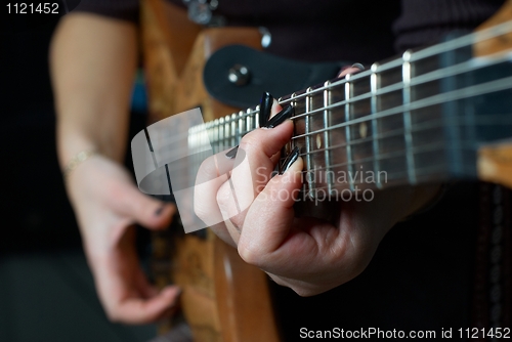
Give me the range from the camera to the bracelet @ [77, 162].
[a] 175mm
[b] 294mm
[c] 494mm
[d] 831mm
[d]

